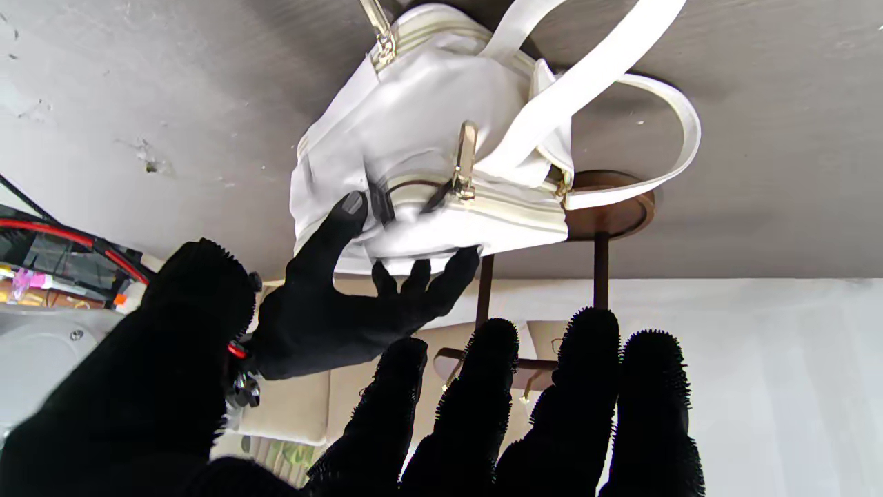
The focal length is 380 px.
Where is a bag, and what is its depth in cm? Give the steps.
Pixel: (467, 188)
Endpoints: (494, 32), (494, 252)
Size in the image = 252 - 32 = 220 px
Real size ≈ 13.6 cm
Depth = focal length × real size / size in the image = 380 × 13.6 / 220 = 23.5 cm
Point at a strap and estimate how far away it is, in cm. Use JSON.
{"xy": [553, 114], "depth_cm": 18.4}
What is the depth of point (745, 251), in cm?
45.0
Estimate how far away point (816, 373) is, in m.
0.463
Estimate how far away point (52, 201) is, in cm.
66.0
